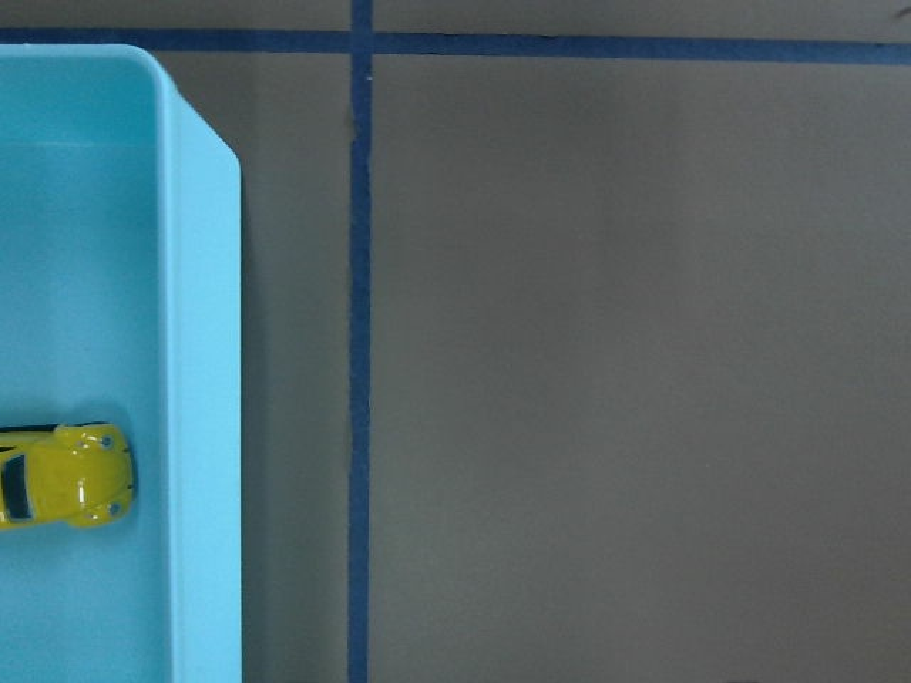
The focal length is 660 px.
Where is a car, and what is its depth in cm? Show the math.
Position in the image: (64, 473)
Endpoints: (64, 424), (68, 522)
Apparent size = sqrt((68 - 64)^2 + (522 - 424)^2) = 98 px
True size: about 4.5 cm
Distance from the camera = focal length * true size / apparent size = 660 * 4.5 / 98 = 30.3 cm
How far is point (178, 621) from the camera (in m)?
0.23
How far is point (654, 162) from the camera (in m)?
0.32
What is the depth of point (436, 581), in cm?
33.1
